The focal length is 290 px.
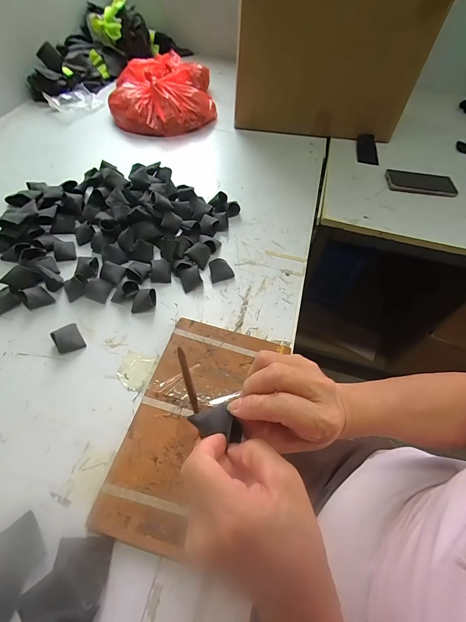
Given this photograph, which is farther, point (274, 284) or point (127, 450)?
point (274, 284)

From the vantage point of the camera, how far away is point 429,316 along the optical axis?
99.7cm

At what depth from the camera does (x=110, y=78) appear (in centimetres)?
96.3

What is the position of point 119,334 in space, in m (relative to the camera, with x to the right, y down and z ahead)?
(-0.174, 0.036, 0.448)

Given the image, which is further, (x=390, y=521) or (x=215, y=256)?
(x=215, y=256)

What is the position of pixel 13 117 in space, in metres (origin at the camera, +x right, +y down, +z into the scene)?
(-0.586, -0.515, 0.784)

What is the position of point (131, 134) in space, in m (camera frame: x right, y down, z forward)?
(-0.274, -0.477, 0.792)

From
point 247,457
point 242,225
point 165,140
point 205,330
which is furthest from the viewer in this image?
point 165,140

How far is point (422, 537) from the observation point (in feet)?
0.757

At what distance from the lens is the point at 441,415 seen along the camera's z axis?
0.951 ft

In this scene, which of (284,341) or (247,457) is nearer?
(247,457)

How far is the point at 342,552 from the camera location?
28.2 cm

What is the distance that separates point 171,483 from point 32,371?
9.82 inches

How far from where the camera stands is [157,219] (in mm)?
543

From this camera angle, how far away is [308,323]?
113.6cm

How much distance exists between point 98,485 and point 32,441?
10.2 cm

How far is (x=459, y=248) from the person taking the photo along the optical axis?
0.606m

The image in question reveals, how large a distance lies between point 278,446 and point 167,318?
29.5cm

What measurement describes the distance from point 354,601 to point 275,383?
0.227 meters

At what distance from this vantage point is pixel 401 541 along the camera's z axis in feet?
0.852

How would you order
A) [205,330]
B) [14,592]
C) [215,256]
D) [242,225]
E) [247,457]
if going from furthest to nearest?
[242,225] → [215,256] → [205,330] → [14,592] → [247,457]

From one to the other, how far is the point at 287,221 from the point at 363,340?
0.697m

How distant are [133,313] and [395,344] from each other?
3.247 feet
